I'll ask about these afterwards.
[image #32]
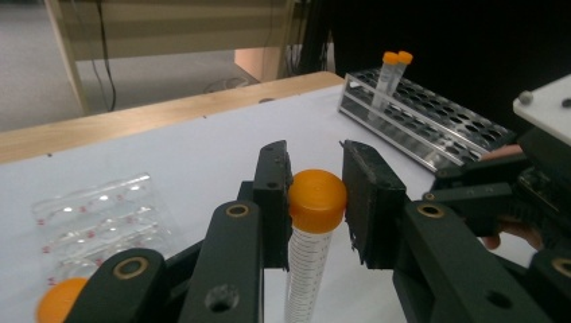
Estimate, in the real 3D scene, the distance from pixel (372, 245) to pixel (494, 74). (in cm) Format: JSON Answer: {"answer_cm": 111.3}
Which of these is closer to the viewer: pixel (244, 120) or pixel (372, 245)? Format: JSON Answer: {"answer": "pixel (372, 245)"}
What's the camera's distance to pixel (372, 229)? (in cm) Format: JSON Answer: {"answer_cm": 8.1}
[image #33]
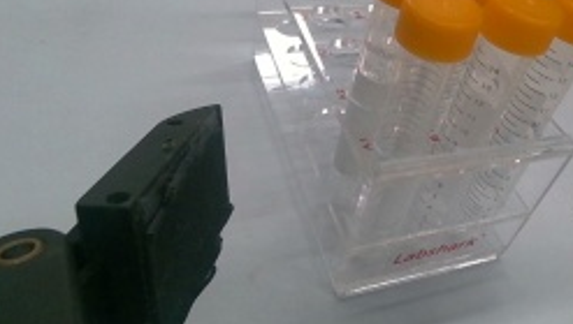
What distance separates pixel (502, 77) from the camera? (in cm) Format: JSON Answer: {"answer_cm": 13.6}
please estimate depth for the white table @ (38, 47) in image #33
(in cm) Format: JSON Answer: {"answer_cm": 28.7}
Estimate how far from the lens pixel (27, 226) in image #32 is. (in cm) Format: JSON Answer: {"answer_cm": 26.6}
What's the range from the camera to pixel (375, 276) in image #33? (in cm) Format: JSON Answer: {"answer_cm": 20.5}
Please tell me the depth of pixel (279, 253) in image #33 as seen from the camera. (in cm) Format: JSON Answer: {"answer_cm": 21.1}
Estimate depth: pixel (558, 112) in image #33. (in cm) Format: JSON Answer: {"answer_cm": 28.9}
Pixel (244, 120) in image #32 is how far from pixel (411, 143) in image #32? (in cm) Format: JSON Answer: {"answer_cm": 26.2}
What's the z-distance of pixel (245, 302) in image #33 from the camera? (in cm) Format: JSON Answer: {"answer_cm": 19.6}
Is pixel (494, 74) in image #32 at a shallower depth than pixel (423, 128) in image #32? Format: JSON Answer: {"answer": false}
